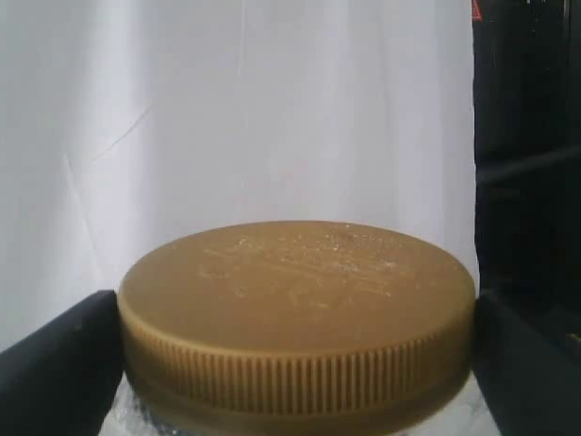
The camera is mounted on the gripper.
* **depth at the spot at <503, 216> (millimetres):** 2284
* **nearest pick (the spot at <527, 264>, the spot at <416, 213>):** spot at <416, 213>
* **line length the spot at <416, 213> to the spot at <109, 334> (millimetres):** 683
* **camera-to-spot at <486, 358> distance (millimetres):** 112
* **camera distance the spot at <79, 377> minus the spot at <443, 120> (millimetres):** -619
